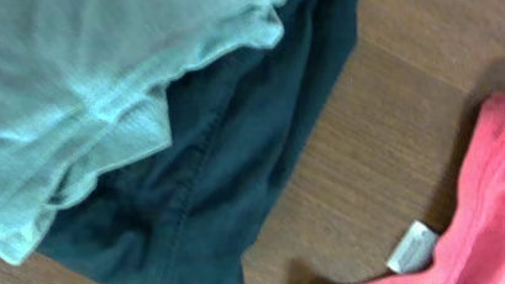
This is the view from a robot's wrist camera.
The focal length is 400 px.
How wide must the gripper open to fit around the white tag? 21 mm
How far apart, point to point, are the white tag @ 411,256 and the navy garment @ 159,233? 159 mm
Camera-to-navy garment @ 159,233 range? 192 mm
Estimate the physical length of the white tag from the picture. 32 mm
